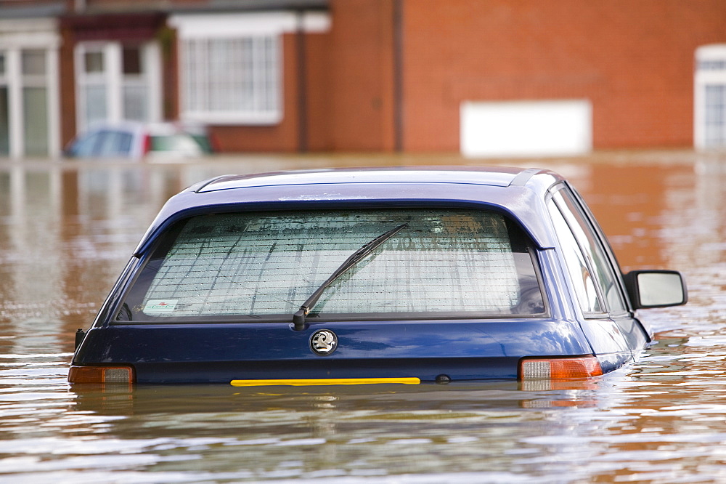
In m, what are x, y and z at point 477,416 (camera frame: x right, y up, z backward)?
(0.33, -0.50, -7.97)

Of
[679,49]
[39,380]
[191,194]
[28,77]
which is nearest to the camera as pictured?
[191,194]

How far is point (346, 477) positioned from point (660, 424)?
63.4 inches

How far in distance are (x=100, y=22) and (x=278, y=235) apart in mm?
67610

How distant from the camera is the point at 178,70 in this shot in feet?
239

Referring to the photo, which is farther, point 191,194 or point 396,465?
point 191,194

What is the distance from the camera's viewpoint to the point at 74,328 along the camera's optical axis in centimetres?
1568

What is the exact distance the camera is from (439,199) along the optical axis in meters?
8.09

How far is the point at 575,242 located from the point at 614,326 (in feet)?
1.03

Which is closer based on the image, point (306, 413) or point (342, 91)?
point (306, 413)

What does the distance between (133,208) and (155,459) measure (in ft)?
97.2

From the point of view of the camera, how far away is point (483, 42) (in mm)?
65437

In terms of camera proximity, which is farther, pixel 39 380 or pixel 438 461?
pixel 39 380

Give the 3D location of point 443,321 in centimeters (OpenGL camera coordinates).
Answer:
(23, -23, -793)

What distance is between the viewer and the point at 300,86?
69625mm

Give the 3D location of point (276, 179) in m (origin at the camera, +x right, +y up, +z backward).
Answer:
(-0.28, 0.20, -8.96)

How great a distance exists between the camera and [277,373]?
809cm

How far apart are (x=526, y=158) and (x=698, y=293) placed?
1747 inches

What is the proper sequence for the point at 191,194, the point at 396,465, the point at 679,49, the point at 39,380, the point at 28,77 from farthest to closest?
the point at 28,77
the point at 679,49
the point at 39,380
the point at 191,194
the point at 396,465

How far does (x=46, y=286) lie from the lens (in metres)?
20.4

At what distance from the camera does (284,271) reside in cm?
825

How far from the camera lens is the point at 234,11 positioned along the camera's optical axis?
2783 inches

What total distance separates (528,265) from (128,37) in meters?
67.2
